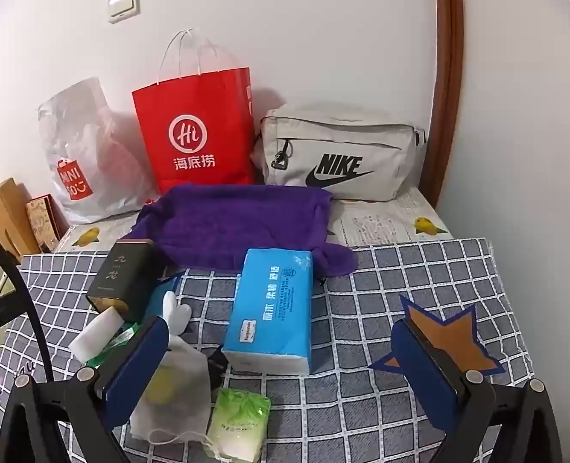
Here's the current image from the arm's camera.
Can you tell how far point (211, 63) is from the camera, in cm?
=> Approx. 51.8 centimeters.
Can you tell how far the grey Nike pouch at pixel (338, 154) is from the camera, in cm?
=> Approx. 50.6 centimeters.
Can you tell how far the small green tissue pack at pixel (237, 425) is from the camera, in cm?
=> Approx. 20.1 centimeters.
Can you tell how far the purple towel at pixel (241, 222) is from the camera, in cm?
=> Approx. 49.3 centimeters.
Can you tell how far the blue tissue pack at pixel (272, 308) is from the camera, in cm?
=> Approx. 27.8 centimeters.
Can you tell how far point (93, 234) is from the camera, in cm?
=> Approx. 49.2 centimeters.
